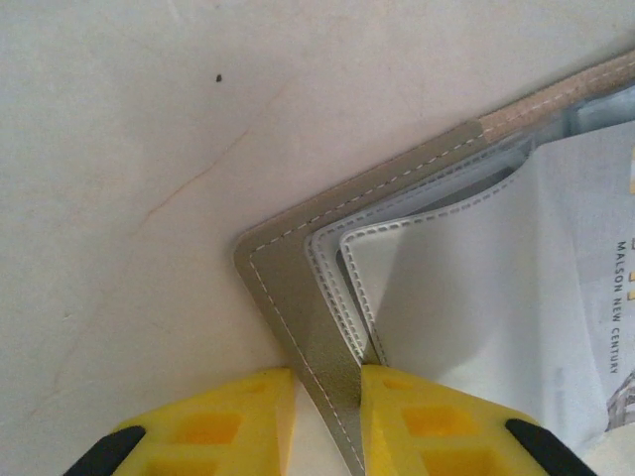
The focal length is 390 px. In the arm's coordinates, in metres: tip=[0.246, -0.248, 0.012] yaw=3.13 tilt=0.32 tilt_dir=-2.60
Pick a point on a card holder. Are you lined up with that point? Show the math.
Card holder: pixel (288, 298)
Going straight down, the gripper lands at: (324, 382)
Offset right in the image ~ -0.009 m
Offset up in the image ~ 0.025 m
Image right, in the arm's axes = (cos(yaw), sin(yaw)) = (cos(3.13), sin(3.13)) = (-1.000, 0.012)
Image up, in the arm's axes = (-sin(yaw), cos(yaw)) = (-0.012, -1.000)
Move = offset right * image right + offset up * image up = -0.009 * (-1.000, 0.012) + 0.025 * (-0.012, -1.000) = (0.009, -0.025) m
Goal = tip + move = (0.246, -0.248) + (0.009, -0.025) = (0.255, -0.273) m
Length of the move = sqrt(0.009**2 + (-0.025)**2) = 0.027 m
Lined up (within 0.02 m)? 0.027 >= 0.02, so no
